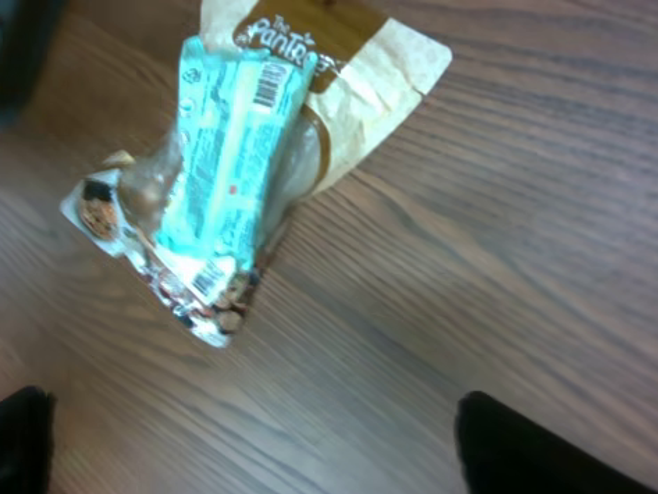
Prompt: If this image were rotated a full 360 degrees, on which side of the packet @ <376, 64> would the green wipes pack be, right or left?
A: right
B: left
Response: B

Prompt: To avoid crossing, the arm entering from the image's right edge should take which object, the packet @ <376, 64> or the green wipes pack?
A: the packet
B: the green wipes pack
Response: A

